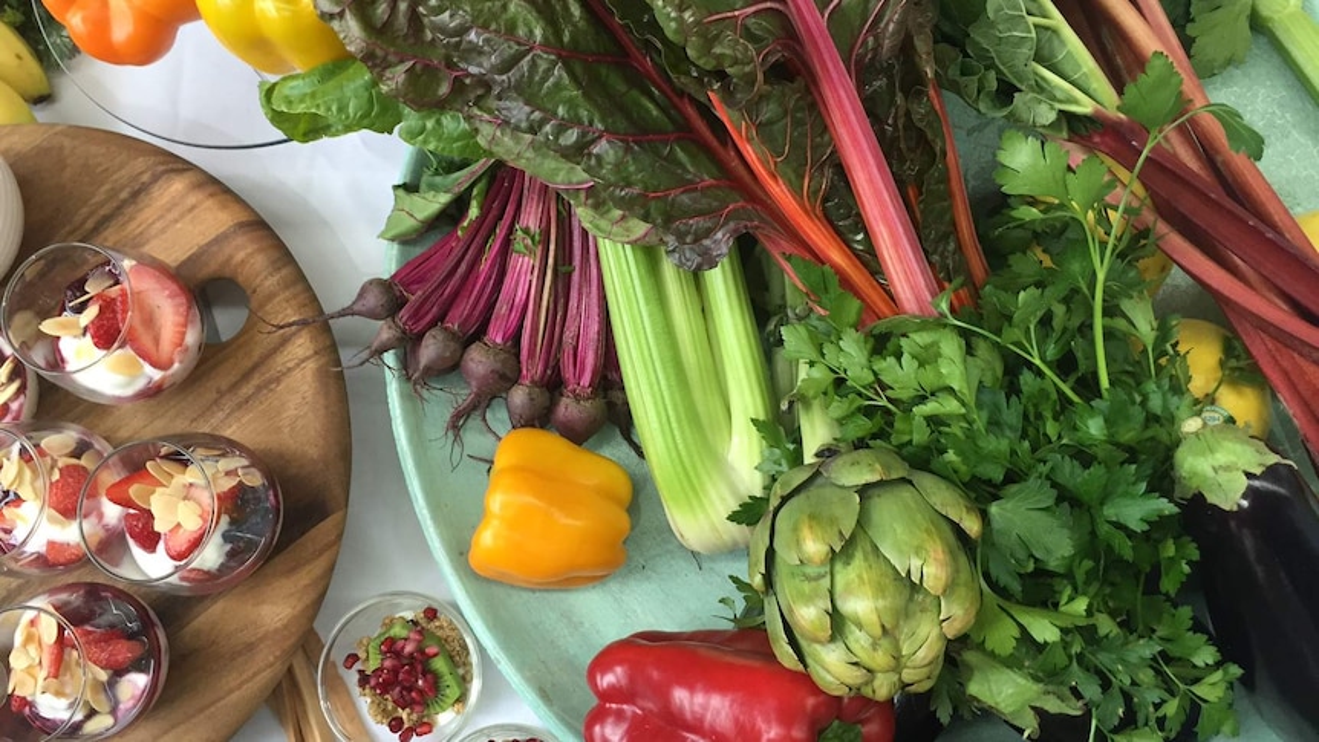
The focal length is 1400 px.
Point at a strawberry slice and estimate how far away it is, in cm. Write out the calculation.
Pixel: (156, 315)
Edges: (152, 266), (162, 369)
Apparent size = √((162 - 152)² + (369 - 266)²) = 103 px
Physical size ≈ 4.5 cm
Distance from the camera = focal length · physical size / apparent size = 1400 · 4.5 / 103 = 61.2 cm
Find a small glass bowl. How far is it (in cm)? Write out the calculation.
Pixel: (181, 513)
Edges: (80, 516), (282, 510)
Apparent size = √((282 - 80)² + (516 - 510)²) = 202 px
Physical size ≈ 8.6 cm
Distance from the camera = focal length · physical size / apparent size = 1400 · 8.6 / 202 = 59.6 cm
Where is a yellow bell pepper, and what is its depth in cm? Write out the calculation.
Pixel: (551, 514)
Edges: (496, 579), (599, 455)
Apparent size = √((599 - 496)² + (579 - 455)²) = 161 px
Physical size ≈ 6.9 cm
Distance from the camera = focal length · physical size / apparent size = 1400 · 6.9 / 161 = 60.0 cm
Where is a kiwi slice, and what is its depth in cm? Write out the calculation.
Pixel: (442, 676)
Edges: (433, 634), (446, 710)
Apparent size = √((446 - 433)² + (710 - 634)²) = 77 px
Physical size ≈ 3.6 cm
Distance from the camera = focal length · physical size / apparent size = 1400 · 3.6 / 77 = 65.5 cm
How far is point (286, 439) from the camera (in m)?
0.628
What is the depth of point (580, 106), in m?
0.510
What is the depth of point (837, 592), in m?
0.497
